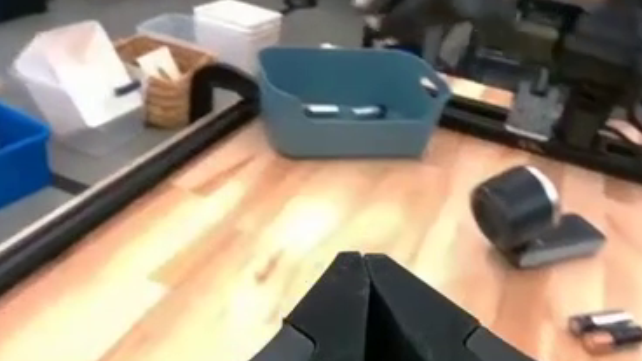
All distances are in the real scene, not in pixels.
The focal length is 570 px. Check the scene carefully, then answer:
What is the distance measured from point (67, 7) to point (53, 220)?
135.81 inches

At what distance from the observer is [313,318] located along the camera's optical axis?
0.250ft

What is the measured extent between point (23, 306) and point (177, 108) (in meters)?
1.966

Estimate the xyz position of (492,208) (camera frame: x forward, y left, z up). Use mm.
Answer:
(459, -139, -23)

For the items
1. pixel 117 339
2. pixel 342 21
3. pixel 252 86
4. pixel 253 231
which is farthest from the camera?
pixel 342 21

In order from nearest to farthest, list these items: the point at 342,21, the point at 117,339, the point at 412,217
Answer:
the point at 117,339 → the point at 412,217 → the point at 342,21

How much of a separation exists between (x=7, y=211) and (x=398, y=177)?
1610mm

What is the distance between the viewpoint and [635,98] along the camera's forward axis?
2.035 ft

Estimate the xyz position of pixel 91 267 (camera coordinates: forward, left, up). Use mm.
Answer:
(435, 178, -68)

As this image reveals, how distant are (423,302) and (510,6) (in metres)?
0.361

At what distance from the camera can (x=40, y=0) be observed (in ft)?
10.774

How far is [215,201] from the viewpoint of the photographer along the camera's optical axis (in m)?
0.533

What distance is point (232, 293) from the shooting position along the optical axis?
0.431 metres

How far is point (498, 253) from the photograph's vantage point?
517 millimetres

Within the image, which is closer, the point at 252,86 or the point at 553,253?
the point at 553,253

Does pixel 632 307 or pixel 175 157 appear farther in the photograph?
pixel 175 157

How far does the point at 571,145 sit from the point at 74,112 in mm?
1777

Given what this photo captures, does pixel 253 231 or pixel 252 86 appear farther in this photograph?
pixel 252 86

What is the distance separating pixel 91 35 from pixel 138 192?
1782mm

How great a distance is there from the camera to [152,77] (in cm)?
223.9

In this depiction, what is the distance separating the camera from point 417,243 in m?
0.516

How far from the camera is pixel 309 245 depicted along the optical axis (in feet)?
1.621

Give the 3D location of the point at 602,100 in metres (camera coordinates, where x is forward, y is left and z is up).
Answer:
(0.640, -0.318, 0.091)
